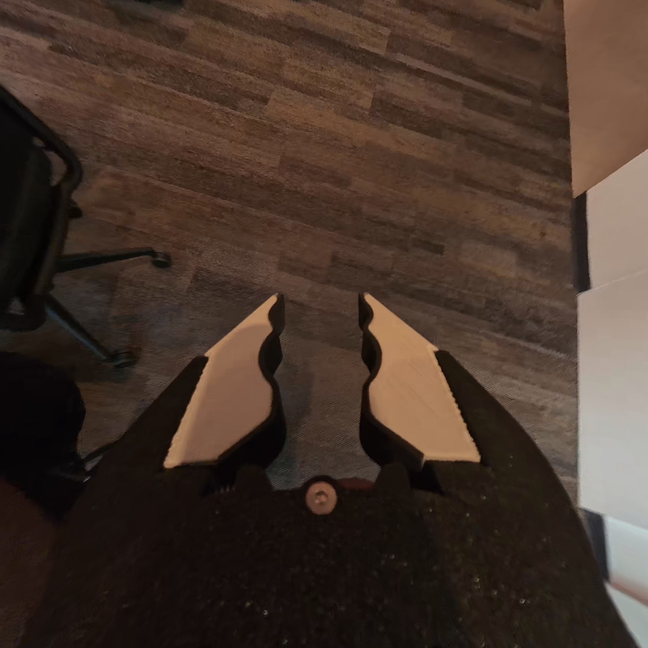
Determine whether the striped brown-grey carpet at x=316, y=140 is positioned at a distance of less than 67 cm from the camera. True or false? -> false
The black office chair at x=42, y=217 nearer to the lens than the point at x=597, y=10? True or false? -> true
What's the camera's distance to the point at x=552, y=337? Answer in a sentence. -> From the viewpoint of this photo, the point at x=552, y=337 is 123 cm away.
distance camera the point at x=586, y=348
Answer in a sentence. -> From where the picture was taken, the point at x=586, y=348 is about 120 cm away.
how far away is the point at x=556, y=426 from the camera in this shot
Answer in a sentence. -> The point at x=556, y=426 sits 112 cm from the camera.
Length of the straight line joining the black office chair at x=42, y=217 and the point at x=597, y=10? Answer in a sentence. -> A straight line from the black office chair at x=42, y=217 to the point at x=597, y=10 would be 376 cm long.
